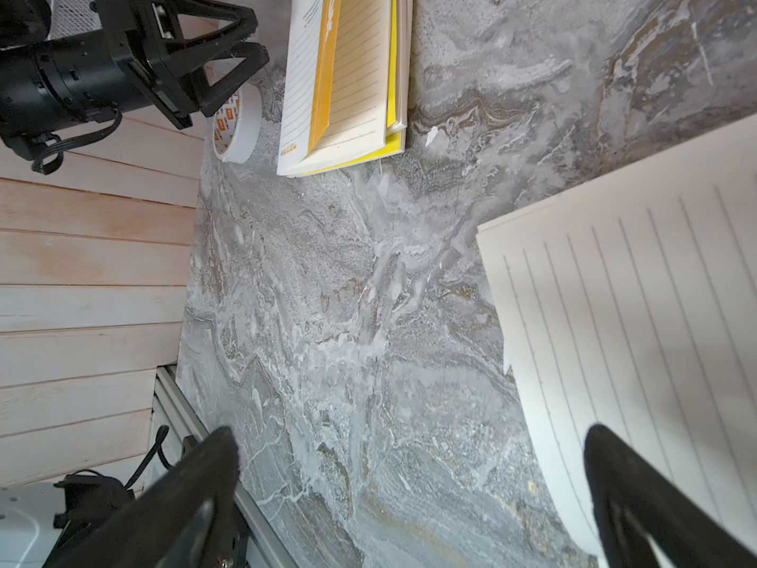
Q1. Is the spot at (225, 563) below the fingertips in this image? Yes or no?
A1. yes

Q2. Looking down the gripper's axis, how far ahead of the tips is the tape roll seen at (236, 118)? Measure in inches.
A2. 14.5 in

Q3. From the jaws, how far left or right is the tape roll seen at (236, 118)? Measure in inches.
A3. 8.2 in left

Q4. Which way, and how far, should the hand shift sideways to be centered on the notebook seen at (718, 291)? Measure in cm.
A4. 10.4 cm right

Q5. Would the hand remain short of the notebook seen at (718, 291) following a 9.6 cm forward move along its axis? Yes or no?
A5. no

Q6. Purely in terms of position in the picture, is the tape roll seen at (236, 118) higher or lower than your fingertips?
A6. higher

